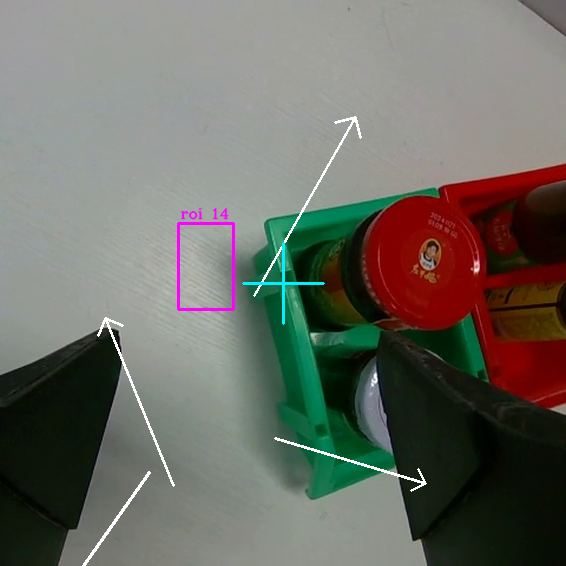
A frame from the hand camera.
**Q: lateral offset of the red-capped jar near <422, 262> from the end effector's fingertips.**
Right: 8.1 centimeters

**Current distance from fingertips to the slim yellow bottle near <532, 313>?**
23.1 centimeters

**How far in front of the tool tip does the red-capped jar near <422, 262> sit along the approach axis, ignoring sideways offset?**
6.8 centimeters

